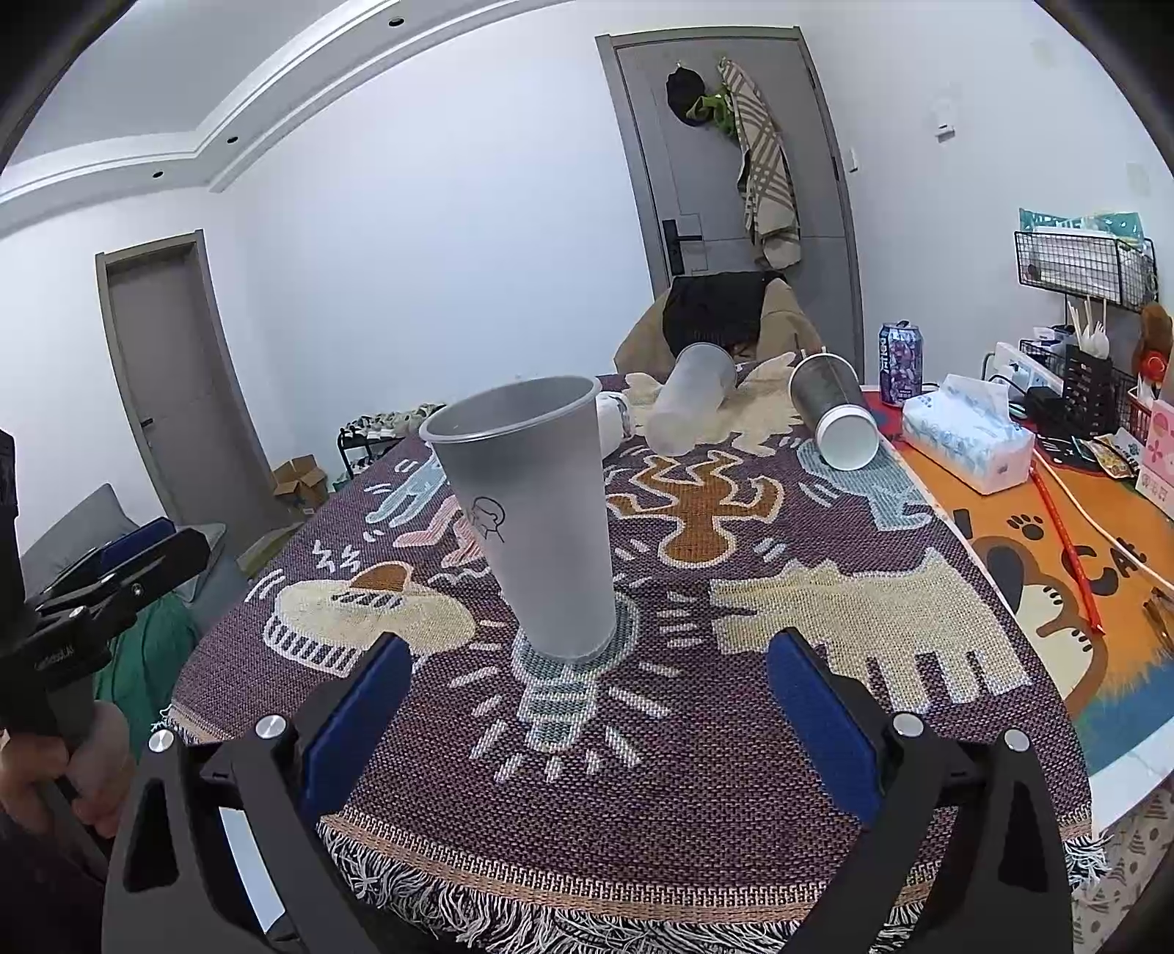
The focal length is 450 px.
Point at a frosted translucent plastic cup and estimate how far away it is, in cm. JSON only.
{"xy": [515, 448], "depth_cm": 17.7}
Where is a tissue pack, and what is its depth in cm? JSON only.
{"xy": [960, 425], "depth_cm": 32.0}
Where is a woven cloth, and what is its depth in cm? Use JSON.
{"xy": [642, 800], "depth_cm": 17.1}
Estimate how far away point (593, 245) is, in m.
1.653
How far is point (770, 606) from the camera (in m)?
0.260
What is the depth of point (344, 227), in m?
1.717
